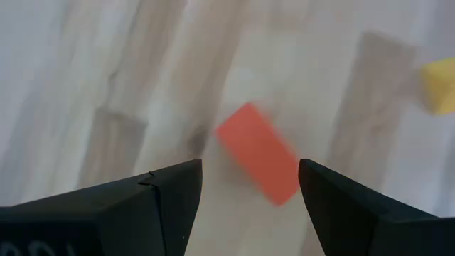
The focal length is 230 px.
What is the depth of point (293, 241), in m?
0.167
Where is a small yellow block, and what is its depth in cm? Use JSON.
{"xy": [438, 70], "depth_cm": 17.2}
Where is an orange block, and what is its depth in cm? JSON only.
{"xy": [250, 139], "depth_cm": 13.7}
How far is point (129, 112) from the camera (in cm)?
16.3
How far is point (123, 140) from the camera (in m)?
0.163
